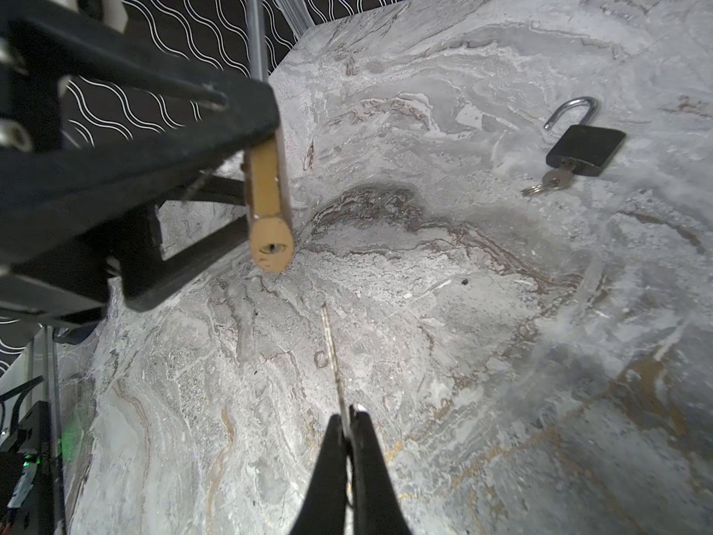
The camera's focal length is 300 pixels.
Please tell me the depth of the spot at pixel column 283, row 100 as seen from the camera.
19.1 inches.
Estimate the camera's range to the spot at pixel column 318, row 203.
12.3 inches.
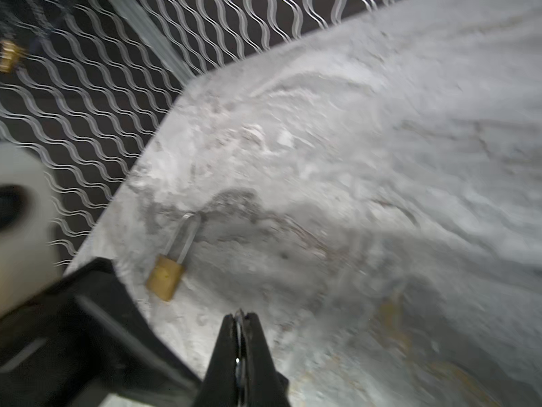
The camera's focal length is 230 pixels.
Please tell me the depth of the spot at pixel column 122, row 382 as seen from the camera.
4.5 inches.
Estimate the camera's range to the spot at pixel column 114, row 352.
4.3 inches.
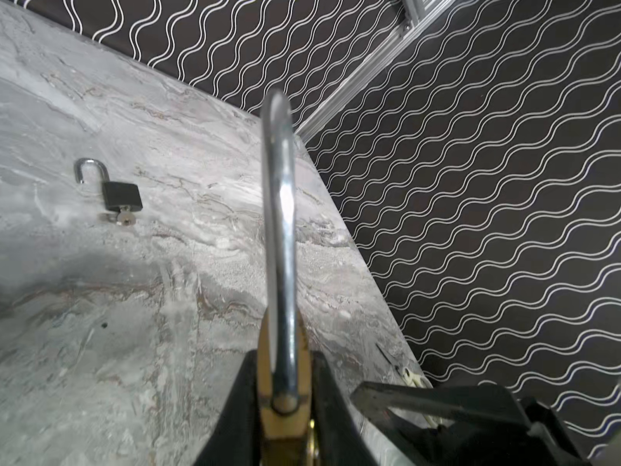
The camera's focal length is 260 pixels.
Please tell me the depth of the spot at pixel column 335, row 286 as seen from the camera.
20.4 inches.
Estimate the camera's range to the spot at pixel column 246, row 366.
3.0 inches.
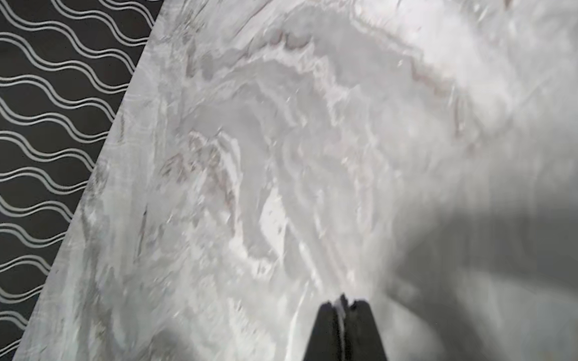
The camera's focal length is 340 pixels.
Please tell me the depth of the spot at pixel column 103, row 350 as seen from the camera.
12.5 inches.
Estimate the camera's range to the spot at pixel column 503, row 259.
3.6 inches.
